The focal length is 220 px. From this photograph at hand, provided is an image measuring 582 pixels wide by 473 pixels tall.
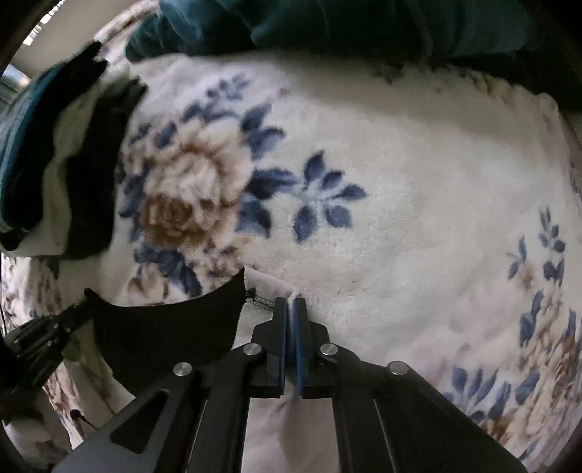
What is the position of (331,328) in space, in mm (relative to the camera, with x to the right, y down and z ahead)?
(27, 54, 136)

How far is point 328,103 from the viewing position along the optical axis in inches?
5.97

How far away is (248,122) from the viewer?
15.7 centimetres

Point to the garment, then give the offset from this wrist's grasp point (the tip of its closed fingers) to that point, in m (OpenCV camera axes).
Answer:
(269, 282), offset (-0.014, -0.014, 0.008)

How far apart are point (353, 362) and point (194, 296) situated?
4.75 inches

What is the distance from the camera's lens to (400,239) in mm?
137

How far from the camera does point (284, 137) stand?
0.152m

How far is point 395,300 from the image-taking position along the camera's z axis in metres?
0.133

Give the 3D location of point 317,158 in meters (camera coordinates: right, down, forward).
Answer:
(0.019, -0.061, 0.148)

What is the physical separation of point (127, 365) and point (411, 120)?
329mm

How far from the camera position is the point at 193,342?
140 millimetres

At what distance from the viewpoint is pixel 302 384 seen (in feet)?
0.215

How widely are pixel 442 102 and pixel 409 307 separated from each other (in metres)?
0.188

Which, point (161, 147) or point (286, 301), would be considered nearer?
point (286, 301)

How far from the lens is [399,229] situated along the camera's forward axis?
137 millimetres

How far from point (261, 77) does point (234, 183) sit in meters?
0.111
